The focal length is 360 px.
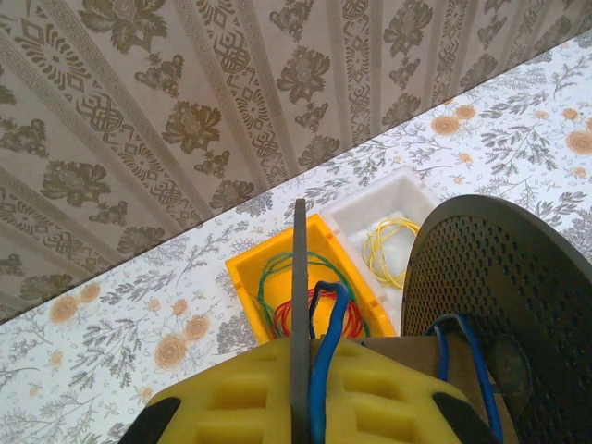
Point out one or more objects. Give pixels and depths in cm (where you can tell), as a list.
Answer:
- black spool (499, 296): 11.3 cm
- white bin (407, 190): 42.9 cm
- blue cable (332, 339)
- yellow bin (242, 277): 39.9 cm

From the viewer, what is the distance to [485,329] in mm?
121

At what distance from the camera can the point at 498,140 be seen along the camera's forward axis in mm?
519

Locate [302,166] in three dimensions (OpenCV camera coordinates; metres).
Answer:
(0.004, -0.083, 0.538)

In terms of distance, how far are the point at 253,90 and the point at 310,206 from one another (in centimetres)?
18.1

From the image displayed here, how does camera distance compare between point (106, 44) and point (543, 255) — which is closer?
point (543, 255)

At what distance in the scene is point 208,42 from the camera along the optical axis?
342 mm

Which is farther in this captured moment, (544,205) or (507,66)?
(507,66)

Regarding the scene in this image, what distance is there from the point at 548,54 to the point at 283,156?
47.6cm

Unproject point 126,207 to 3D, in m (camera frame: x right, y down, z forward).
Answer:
(-0.217, -0.019, 0.450)

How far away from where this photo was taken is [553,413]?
8.8 cm

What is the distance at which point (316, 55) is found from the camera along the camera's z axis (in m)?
0.405

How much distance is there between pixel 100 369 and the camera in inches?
17.56

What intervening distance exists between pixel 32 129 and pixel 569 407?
0.417 m

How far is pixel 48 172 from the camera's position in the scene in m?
0.369

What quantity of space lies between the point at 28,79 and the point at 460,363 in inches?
14.68

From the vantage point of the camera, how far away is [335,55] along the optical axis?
0.417 meters

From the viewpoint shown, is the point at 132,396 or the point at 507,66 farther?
the point at 507,66
